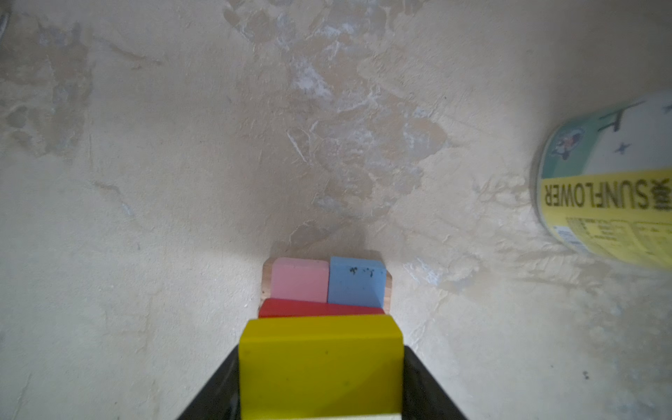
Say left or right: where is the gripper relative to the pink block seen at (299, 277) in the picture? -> right
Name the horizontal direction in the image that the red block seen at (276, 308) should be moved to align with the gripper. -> right
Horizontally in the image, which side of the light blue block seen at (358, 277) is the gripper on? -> left
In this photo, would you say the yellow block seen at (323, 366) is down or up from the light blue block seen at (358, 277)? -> down
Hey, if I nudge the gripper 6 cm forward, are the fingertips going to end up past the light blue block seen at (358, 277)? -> yep
